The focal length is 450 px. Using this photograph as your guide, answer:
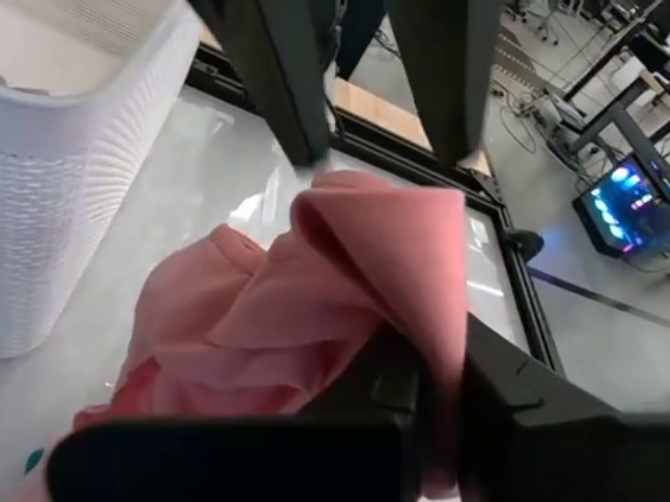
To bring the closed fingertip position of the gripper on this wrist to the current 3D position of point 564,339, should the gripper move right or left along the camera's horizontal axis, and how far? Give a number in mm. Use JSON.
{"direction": "right", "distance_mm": 1046}

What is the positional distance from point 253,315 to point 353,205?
0.038 m

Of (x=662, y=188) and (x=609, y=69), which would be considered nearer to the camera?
(x=662, y=188)

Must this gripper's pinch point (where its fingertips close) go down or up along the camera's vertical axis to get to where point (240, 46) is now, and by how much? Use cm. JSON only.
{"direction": "up", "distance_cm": 6.0}

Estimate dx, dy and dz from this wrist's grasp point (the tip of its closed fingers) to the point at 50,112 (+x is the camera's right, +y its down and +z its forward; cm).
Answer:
(-10.5, -5.9, 3.4)

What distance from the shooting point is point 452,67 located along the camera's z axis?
0.352ft

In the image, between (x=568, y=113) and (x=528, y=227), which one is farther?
(x=568, y=113)

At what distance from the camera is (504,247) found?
0.626 metres

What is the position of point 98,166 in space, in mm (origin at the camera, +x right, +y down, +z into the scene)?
(-97, -35, 196)

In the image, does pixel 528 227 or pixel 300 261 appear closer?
pixel 300 261

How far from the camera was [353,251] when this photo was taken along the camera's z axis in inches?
3.54

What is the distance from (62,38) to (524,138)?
332.8 centimetres

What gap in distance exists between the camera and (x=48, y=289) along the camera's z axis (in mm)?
243

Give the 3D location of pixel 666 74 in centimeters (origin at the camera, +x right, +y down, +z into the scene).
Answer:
(247.8, -132.2, 313.6)

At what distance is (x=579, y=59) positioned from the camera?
3.702 m

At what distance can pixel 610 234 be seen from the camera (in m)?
2.742

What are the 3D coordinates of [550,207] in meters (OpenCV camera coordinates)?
(1.396, -0.284, 2.805)

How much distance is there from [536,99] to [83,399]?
411.6cm

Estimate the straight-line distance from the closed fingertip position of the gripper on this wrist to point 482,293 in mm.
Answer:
474

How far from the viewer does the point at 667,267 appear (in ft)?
10.078

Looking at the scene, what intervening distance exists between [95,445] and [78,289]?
1.132 ft

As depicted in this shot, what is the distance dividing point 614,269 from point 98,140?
3137 mm

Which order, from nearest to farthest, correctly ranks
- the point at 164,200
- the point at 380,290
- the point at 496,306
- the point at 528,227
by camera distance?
1. the point at 380,290
2. the point at 164,200
3. the point at 496,306
4. the point at 528,227

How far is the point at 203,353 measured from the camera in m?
0.121

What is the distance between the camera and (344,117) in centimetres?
62.3

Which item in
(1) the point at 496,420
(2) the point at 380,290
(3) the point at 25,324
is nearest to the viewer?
(1) the point at 496,420

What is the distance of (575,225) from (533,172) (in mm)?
465
